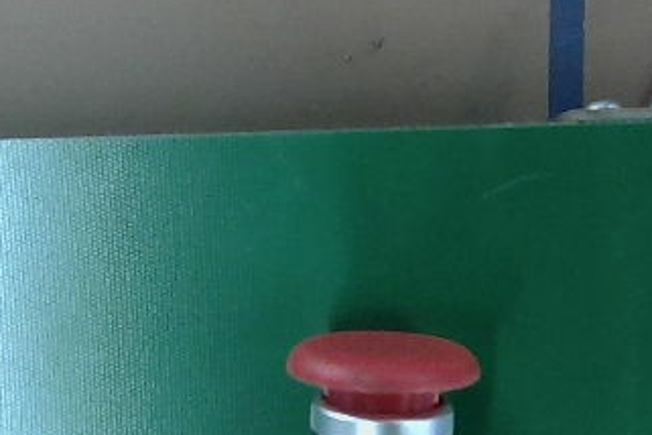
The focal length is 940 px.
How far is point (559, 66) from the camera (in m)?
0.275
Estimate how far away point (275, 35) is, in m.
0.278
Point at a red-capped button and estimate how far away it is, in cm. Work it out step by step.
Location: (372, 375)
Opposite edges: (291, 374), (478, 374)
Size in the image = 478 − 291 = 187 px
Actual size ≈ 4.1 cm
Depth = focal length × actual size ÷ size in the image = 940 × 4.1 ÷ 187 = 20.6 cm
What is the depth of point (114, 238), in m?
0.213
